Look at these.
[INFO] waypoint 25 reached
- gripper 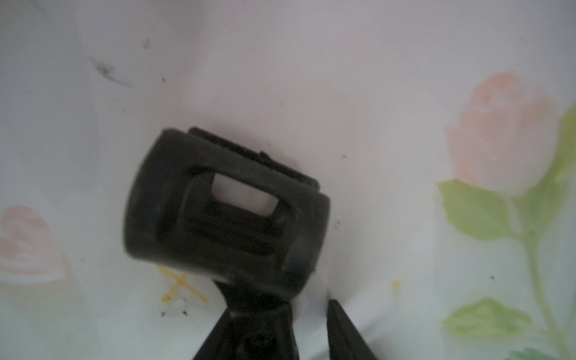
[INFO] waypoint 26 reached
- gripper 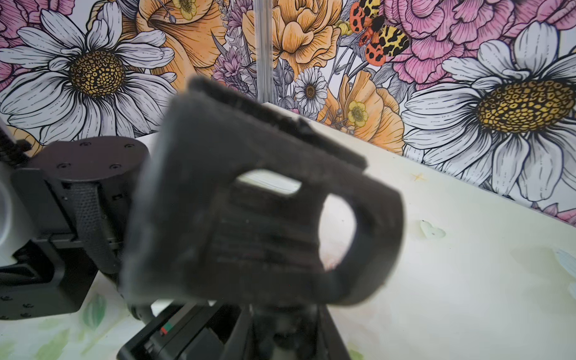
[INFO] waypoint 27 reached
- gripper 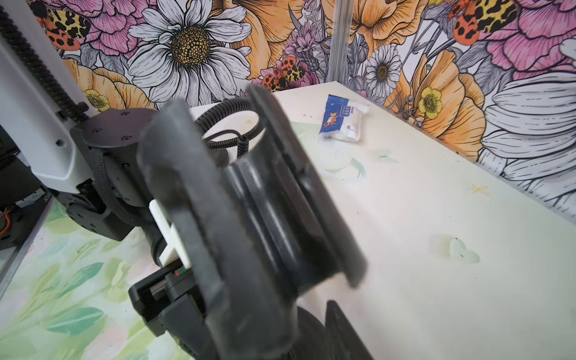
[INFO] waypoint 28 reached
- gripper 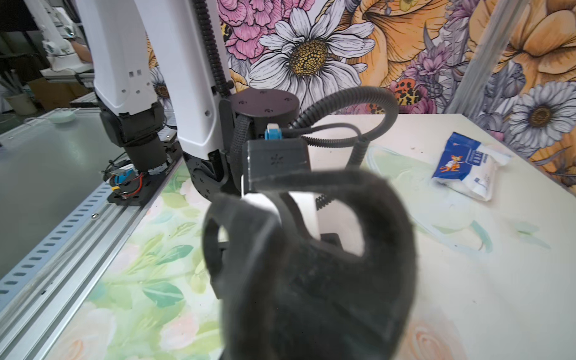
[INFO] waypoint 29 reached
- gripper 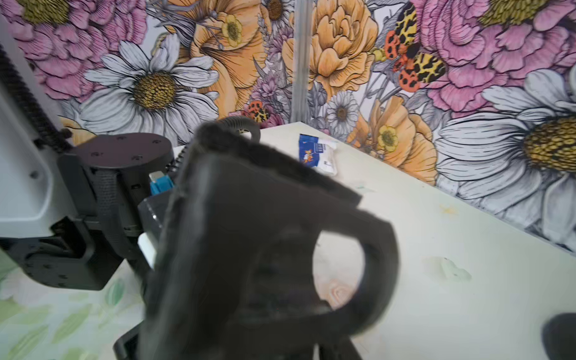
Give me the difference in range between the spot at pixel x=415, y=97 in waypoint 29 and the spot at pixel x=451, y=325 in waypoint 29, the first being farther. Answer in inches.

9.5

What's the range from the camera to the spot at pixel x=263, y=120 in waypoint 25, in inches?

3.1

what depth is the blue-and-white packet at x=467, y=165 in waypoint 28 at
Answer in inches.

14.2

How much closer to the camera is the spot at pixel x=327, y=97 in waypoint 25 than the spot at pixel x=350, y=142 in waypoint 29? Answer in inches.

22.3

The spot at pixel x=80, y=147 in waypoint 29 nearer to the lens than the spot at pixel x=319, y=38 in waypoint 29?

Yes.

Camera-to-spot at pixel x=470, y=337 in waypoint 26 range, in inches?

8.1

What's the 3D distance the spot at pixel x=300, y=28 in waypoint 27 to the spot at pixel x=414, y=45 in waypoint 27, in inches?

12.5

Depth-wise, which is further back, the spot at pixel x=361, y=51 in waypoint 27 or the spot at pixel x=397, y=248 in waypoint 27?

spot at pixel x=361, y=51 in waypoint 27

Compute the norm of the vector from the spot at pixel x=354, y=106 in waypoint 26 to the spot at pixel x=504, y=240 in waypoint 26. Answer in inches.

15.4

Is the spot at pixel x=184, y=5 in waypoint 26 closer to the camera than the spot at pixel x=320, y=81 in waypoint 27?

Yes.

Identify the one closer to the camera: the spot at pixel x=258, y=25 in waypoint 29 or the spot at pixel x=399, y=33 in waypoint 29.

spot at pixel x=399, y=33 in waypoint 29

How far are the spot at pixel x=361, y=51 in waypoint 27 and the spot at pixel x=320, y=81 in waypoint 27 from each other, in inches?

6.2

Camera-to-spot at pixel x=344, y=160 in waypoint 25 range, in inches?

3.2

